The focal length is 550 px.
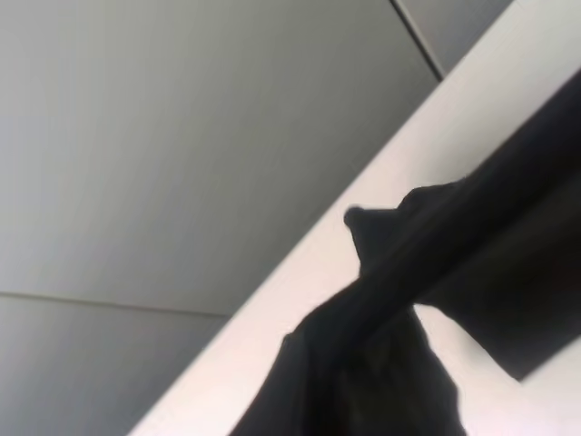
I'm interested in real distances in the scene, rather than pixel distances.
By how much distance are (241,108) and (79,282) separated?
0.785 ft

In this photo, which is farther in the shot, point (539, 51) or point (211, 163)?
point (211, 163)

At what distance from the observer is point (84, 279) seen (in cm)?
55.8

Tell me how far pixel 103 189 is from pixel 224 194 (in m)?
0.11

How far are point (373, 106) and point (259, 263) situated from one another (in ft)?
0.67

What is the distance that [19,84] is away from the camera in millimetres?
418

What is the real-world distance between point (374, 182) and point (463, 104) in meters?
0.08

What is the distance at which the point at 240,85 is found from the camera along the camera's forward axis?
0.49 meters

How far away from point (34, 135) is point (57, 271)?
5.94 inches

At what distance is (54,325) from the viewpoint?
57.7 cm

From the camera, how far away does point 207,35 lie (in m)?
0.46

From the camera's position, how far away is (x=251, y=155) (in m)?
0.53

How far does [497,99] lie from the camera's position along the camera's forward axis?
38.2cm

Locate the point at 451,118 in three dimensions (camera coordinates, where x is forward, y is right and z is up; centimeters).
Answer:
(39.6, 11.6, 6.9)

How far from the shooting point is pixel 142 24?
430mm

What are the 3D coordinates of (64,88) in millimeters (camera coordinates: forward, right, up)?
(435, -176, 99)

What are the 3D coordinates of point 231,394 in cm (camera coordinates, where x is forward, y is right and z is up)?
(43.7, -4.5, -14.1)

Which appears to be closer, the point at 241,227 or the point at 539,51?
the point at 539,51

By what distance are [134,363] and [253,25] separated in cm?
35.3

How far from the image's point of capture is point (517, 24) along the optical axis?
1.267ft

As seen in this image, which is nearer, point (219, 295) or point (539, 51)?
point (539, 51)
